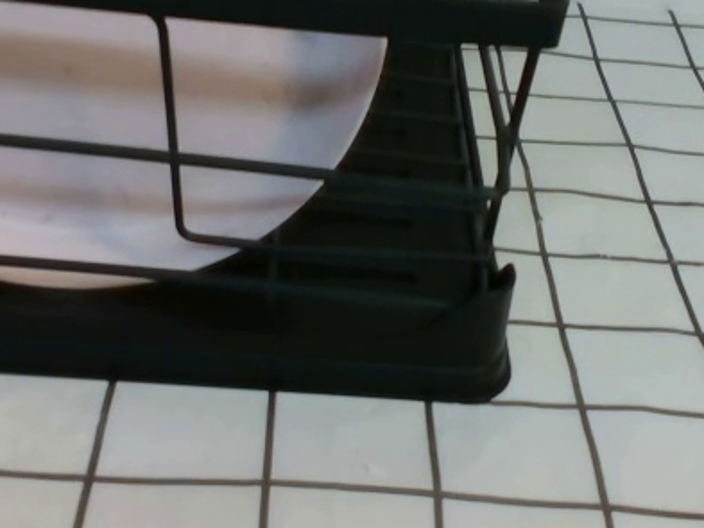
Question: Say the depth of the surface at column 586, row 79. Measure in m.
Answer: 0.533

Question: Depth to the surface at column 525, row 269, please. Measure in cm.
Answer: 41.5

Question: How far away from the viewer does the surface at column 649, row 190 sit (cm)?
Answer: 46.8

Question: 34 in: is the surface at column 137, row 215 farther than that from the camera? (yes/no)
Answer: No.

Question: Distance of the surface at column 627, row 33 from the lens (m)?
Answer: 0.575

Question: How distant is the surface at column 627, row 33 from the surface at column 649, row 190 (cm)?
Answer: 14.1

